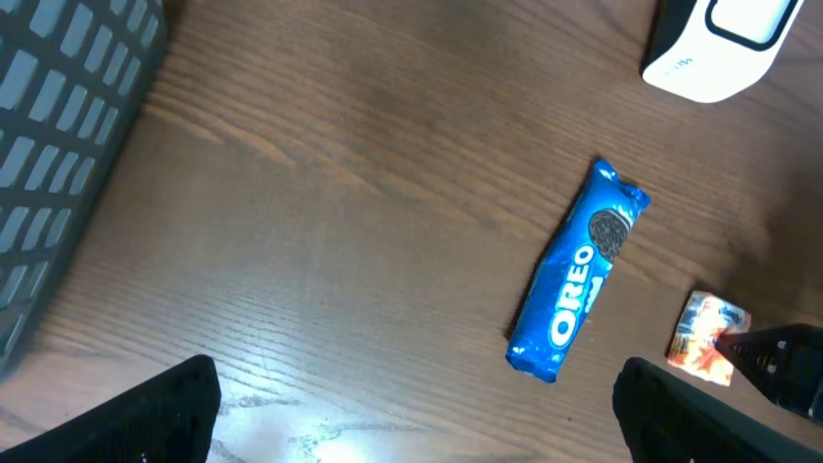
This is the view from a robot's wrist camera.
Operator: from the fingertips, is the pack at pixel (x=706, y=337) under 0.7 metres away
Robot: Yes.
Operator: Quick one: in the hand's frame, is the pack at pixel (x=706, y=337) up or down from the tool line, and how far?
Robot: 0.183 metres down.
